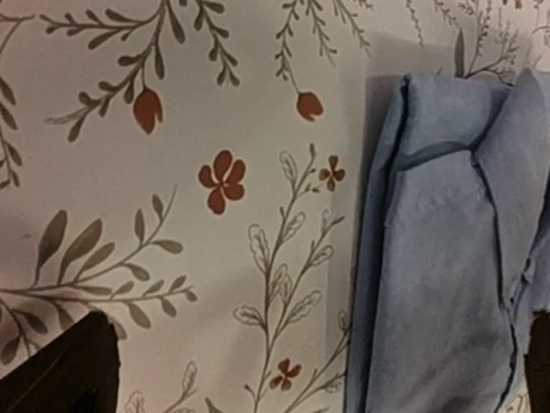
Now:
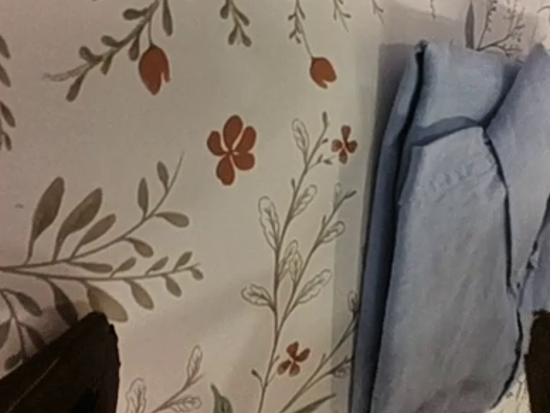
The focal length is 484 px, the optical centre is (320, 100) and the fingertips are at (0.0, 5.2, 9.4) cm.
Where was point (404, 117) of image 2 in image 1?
[391, 146]
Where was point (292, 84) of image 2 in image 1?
[280, 119]
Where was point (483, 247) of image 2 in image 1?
[473, 265]
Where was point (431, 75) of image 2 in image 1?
[416, 107]
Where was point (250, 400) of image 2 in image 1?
out of view
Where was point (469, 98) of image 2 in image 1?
[455, 125]
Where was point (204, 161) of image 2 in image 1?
[196, 192]
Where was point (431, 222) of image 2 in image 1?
[418, 241]
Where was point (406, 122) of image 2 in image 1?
[392, 151]
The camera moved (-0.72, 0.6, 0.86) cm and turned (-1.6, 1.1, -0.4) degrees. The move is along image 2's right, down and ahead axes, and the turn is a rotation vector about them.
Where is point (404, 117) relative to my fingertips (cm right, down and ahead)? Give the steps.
Match in image 1: (391, 146)
Lens distortion: small
Without the rotation = (391, 146) rotated by (1.6, -1.1, 0.4) degrees = (381, 133)
Disparity in x = 381 - 404 = -23 px
Pixels from centre = 381 - 320 = 61 px
Depth = (focal length * move right - pixels from centre * move ahead) / disparity = (484 * (-0.72) - 61 * 0.86) / (-23) = (-348.48 - 52.46) / (-23) = -400.94 / (-23) = 17.4 cm
Right of the camera = (x - centre x) * depth / focal length = (404 - 320) * 17.4 / 484 = 3.0 cm
Down from the camera = (y - centre y) * depth / focal length = (117 - 100) * 17.4 / 484 = 0.6 cm
From the fingertips = (right, down, depth) - fingertips = (3.0, 0.6, 17.4) - (0.0, 5.2, 9.4) = (3.0, -4.6, 8.0) cm
Would the fingertips close on that exact spot? no
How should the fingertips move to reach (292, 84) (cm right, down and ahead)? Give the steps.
Match in image 1: (280, 119)
Lens distortion: small
Without the rotation = (280, 119) rotated by (1.6, -1.1, 0.4) degrees = (271, 105)
Disparity in x = 271 - 292 = -21 px
Pixels from centre = 271 - 320 = -49 px
Depth = (focal length * move right - pixels from centre * move ahead) / disparity = (484 * (-0.72) - (-49) * 0.86) / (-21) = (-348.48 - (-42.14)) / (-21) = -306.34 / (-21) = 14.6 cm
Right of the camera = (x - centre x) * depth / focal length = (292 - 320) * 14.6 / 484 = -0.8 cm
Down from the camera = (y - centre y) * depth / focal length = (84 - 100) * 14.6 / 484 = -0.5 cm
From the fingertips = (right, down, depth) - fingertips = (-0.8, -0.5, 14.6) - (0.0, 5.2, 9.4) = (-0.8, -5.7, 5.2) cm
Would the fingertips close on that exact spot? no
